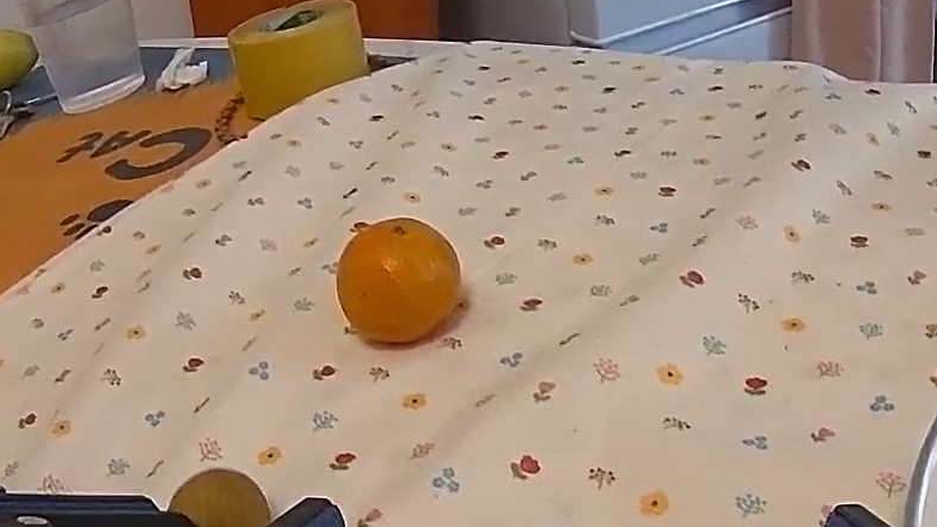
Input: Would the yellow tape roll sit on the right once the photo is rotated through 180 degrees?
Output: yes
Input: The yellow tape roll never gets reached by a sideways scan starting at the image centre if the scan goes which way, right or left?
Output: right
